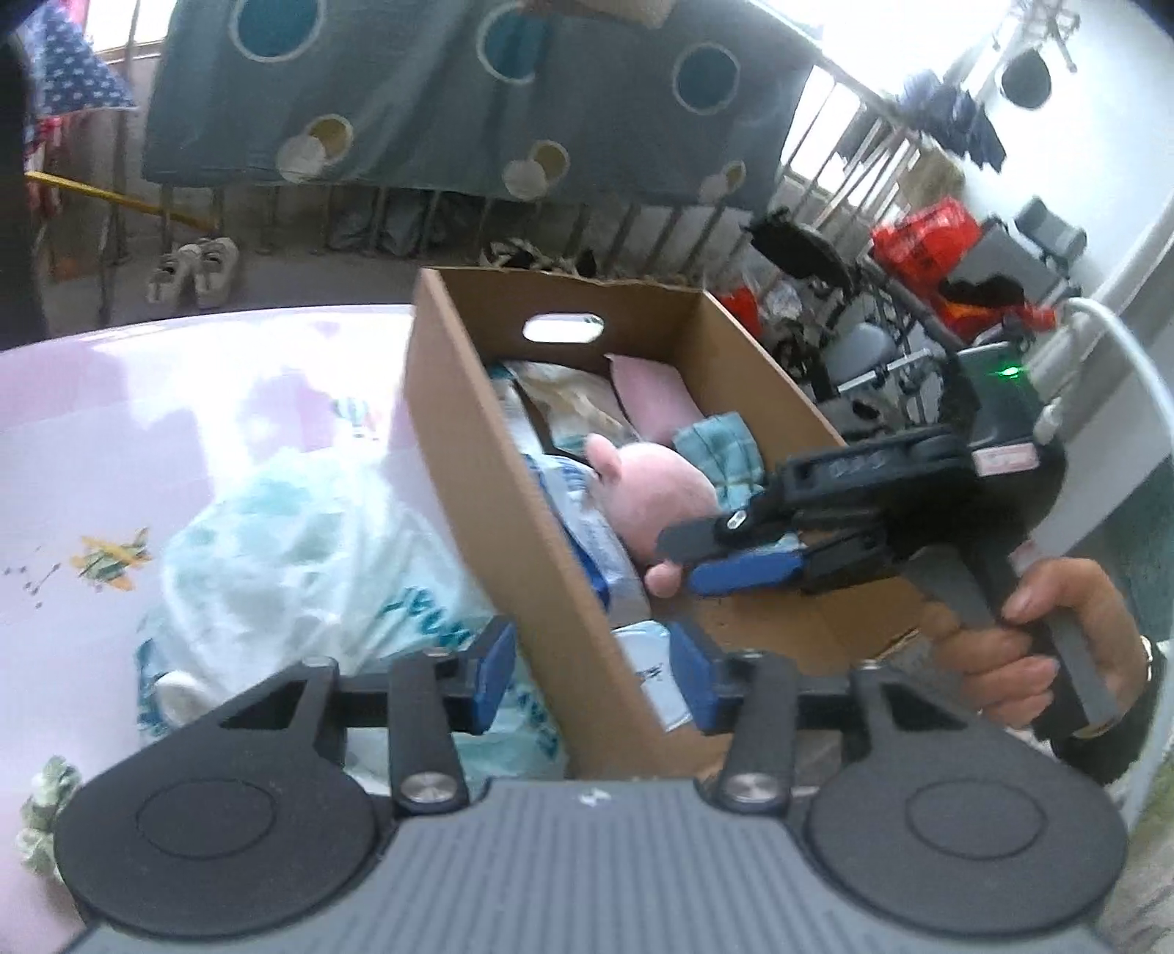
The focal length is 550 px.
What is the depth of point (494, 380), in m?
0.449
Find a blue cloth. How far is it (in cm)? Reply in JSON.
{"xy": [719, 445], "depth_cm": 45.4}
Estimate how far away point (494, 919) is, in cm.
4.1
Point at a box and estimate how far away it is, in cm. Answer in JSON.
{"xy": [666, 323], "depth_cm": 51.9}
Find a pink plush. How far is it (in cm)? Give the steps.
Position in the image: (650, 488)
Edge pixels: (611, 527), (702, 473)
Span in the image = sqrt((702 - 611)**2 + (527 - 473)**2) = 106 px
Real span ~ 7.6 cm
Depth = focal length * real span / span in the image = 550 * 7.6 / 106 = 39.4 cm
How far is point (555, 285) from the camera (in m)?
0.439
